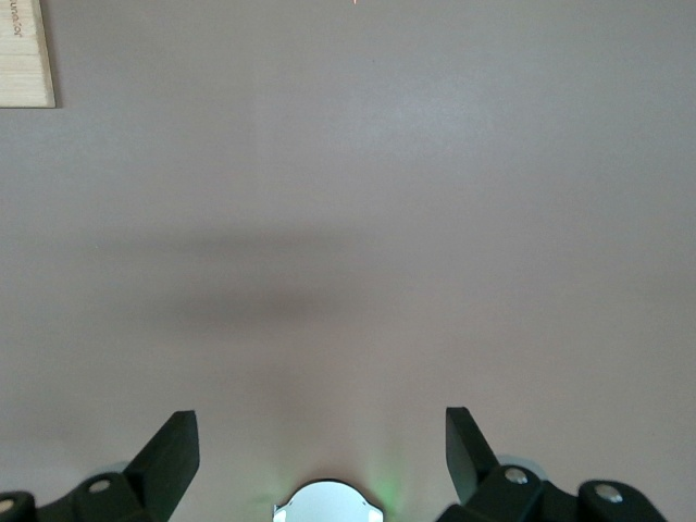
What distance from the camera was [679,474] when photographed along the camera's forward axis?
70.2 cm

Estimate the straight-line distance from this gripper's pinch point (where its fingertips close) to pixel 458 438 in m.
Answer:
0.056

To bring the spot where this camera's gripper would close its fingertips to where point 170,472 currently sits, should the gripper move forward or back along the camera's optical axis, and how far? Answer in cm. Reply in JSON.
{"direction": "back", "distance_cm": 3.8}

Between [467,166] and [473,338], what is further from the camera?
[473,338]

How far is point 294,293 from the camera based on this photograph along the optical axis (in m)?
0.638

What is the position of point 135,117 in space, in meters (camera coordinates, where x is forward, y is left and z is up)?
(0.581, 0.300, 0.202)

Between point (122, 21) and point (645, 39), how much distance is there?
69.3 cm

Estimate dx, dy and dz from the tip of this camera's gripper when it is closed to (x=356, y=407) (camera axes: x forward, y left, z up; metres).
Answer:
(0.517, -0.020, -0.175)

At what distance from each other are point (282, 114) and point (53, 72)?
0.315 meters

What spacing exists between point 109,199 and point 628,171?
745 mm

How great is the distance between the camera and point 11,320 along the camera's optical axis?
65.0cm

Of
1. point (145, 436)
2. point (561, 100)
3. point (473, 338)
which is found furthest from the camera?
point (145, 436)

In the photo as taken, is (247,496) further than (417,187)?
Yes

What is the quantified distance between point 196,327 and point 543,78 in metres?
0.617

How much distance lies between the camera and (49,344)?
66.0 centimetres

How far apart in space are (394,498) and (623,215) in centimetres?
58.5

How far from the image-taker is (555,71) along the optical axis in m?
0.561

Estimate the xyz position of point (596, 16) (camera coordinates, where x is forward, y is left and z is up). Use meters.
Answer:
(0.546, -0.322, 0.322)

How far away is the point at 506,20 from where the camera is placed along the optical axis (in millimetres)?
548

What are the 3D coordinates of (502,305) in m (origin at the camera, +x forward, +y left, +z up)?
(0.638, -0.231, -0.064)

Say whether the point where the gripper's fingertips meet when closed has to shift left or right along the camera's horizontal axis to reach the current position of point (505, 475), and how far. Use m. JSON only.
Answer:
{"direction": "right", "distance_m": 0.049}

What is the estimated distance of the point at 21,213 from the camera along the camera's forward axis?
61.2cm

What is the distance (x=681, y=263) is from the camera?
2.032 feet

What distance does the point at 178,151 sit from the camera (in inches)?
23.27

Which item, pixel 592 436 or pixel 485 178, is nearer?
pixel 485 178

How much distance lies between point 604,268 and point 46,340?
86.7cm

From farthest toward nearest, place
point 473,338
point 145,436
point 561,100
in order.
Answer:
point 145,436 → point 473,338 → point 561,100
